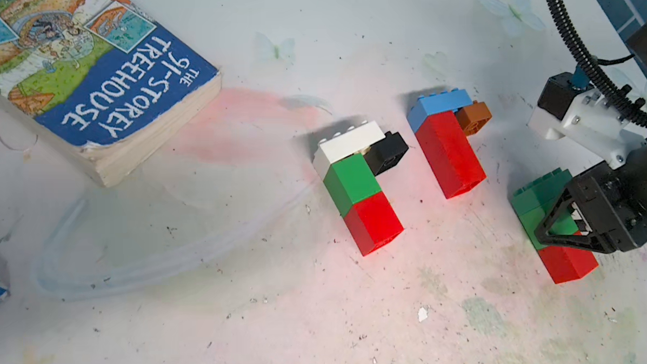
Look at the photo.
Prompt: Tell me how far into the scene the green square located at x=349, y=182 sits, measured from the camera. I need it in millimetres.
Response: 316 millimetres.

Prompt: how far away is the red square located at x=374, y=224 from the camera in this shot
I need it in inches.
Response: 12.2 inches.

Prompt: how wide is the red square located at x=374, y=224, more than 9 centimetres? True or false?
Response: False.

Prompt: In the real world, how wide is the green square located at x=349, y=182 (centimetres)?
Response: 4.1 centimetres.

